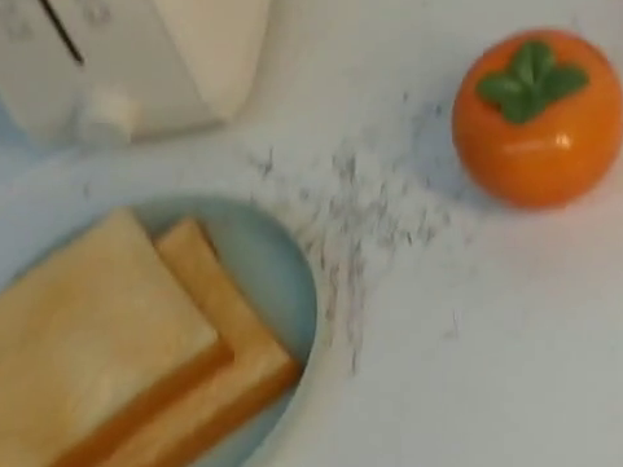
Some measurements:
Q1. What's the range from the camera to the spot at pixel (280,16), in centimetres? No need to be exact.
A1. I'd say 72 cm.

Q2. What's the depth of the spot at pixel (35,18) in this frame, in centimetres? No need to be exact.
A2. It's roughly 60 cm from the lens.

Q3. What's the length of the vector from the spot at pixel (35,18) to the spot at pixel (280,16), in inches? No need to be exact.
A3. About 7 in, straight-line.

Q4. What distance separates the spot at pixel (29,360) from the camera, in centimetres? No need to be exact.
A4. Looks like 56 cm.

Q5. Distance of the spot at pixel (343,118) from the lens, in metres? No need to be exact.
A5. Around 0.64 m.

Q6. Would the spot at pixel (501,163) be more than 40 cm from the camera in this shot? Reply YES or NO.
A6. YES

